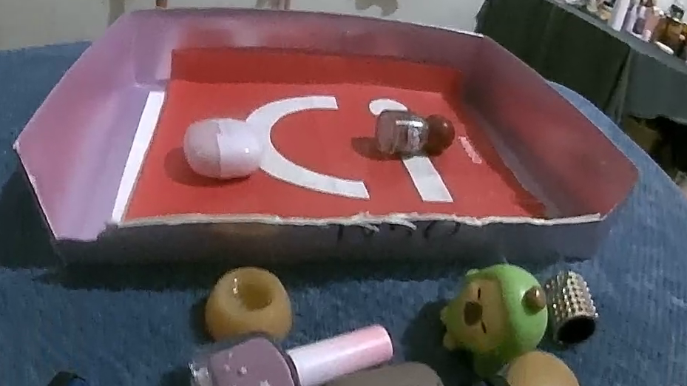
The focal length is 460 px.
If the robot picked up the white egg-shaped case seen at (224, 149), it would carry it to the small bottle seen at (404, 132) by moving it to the right in the frame.
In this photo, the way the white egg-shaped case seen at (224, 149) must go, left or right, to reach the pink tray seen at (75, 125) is left.
